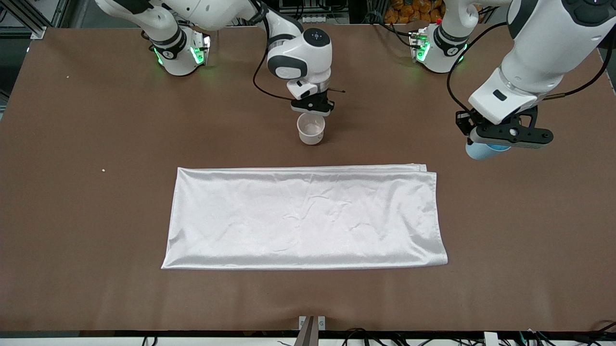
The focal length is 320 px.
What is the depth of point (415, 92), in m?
1.219
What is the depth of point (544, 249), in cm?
101.5
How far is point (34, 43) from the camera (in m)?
1.346
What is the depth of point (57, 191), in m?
1.121
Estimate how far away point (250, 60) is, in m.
1.282
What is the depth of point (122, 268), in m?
1.025
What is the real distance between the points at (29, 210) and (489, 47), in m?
1.830
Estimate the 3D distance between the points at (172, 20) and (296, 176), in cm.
68.6
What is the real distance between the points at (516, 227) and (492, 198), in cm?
11.5
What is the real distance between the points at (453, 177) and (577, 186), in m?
0.417
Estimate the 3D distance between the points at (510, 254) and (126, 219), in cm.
127.1
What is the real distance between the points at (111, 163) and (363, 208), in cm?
91.4
